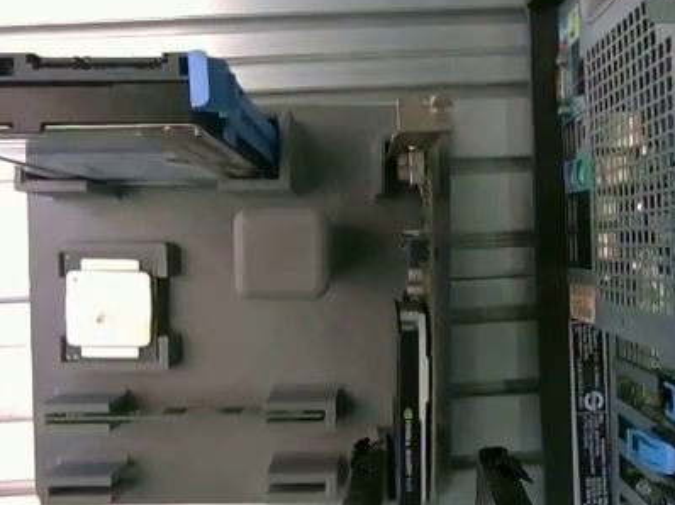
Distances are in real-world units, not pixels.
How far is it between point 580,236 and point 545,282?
36 millimetres

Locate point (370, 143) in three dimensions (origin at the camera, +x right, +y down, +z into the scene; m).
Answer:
(0.018, -0.057, 0.350)

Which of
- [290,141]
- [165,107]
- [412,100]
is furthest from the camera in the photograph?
[290,141]

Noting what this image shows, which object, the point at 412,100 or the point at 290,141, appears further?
the point at 290,141

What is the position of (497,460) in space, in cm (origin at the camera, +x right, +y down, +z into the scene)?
(3.6, 4.7, 14.6)

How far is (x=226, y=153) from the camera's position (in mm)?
251

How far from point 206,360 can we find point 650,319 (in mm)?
222

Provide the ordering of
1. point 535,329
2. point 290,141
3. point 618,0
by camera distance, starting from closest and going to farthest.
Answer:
1. point 618,0
2. point 290,141
3. point 535,329

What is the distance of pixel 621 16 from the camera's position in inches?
9.70

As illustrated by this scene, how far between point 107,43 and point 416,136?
207 millimetres

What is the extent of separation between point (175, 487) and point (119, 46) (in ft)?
0.768

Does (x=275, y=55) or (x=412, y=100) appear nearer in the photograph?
(x=412, y=100)

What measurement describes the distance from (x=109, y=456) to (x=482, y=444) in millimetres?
197

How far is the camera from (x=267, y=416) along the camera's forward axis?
12.89 inches

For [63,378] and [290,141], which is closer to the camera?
[290,141]

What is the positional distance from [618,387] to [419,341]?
0.394 feet

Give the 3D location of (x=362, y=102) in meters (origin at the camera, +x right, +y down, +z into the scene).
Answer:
(0.014, -0.079, 0.356)

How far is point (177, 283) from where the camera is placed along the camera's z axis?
0.355 metres

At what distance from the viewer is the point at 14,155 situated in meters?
0.250

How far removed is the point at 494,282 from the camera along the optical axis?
13.83 inches

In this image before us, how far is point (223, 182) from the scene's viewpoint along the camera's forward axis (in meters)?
0.319

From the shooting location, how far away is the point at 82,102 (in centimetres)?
20.5

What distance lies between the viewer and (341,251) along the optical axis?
0.352 m
